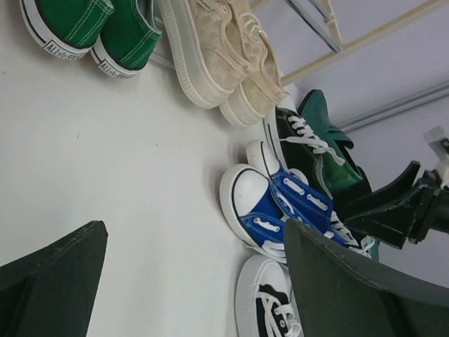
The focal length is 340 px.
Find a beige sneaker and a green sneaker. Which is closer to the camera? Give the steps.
Beige sneaker: at (207, 38), depth ≈ 42.8 cm
Green sneaker: at (65, 12), depth ≈ 28.8 cm
Comparison: 28.8 < 42.8
Answer: green sneaker
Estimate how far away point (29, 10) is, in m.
0.29
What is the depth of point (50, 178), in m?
0.31
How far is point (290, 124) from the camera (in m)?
0.66
